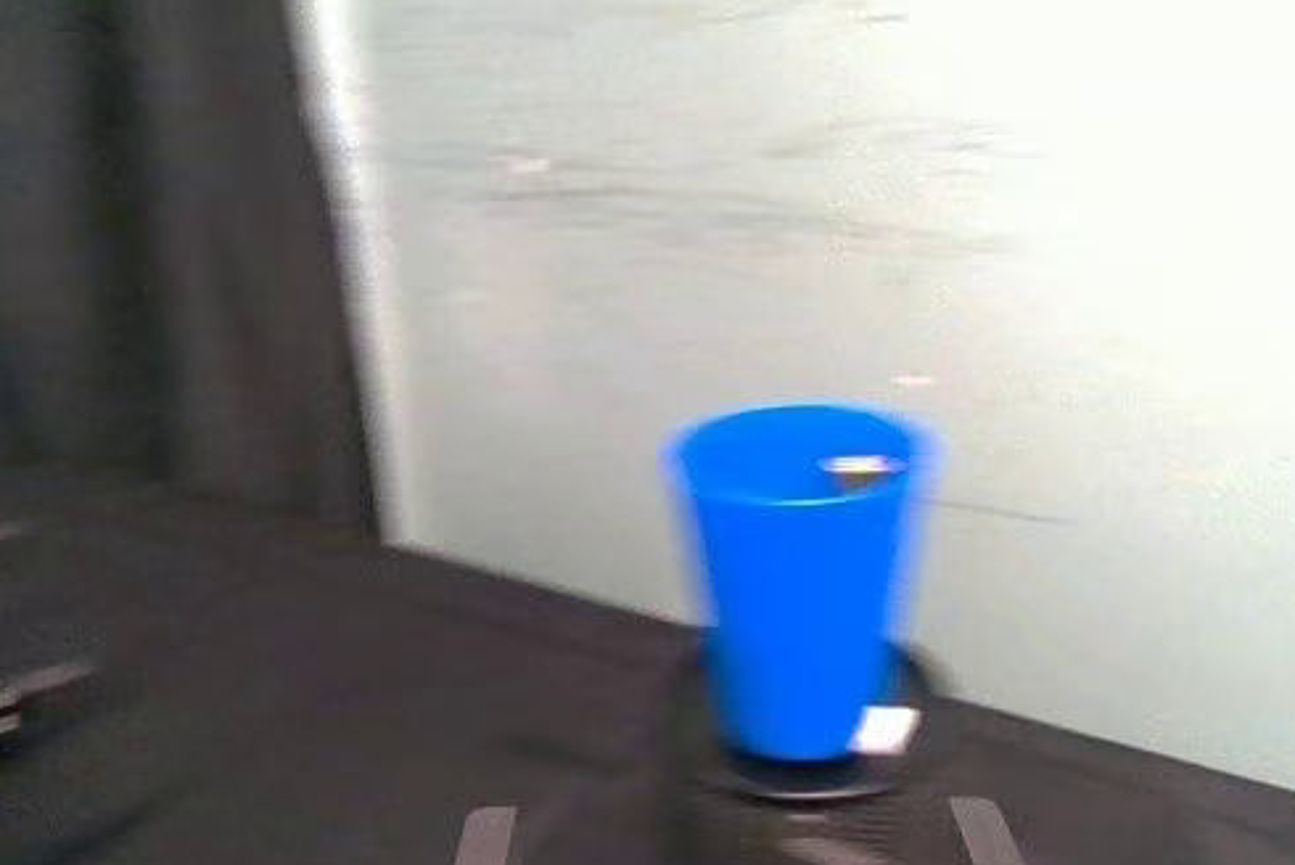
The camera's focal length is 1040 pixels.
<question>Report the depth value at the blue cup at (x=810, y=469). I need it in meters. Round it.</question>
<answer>About 0.29 m</answer>
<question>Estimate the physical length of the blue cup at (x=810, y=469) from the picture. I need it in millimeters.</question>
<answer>About 95 mm</answer>
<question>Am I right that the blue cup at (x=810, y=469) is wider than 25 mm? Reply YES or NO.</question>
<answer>YES</answer>
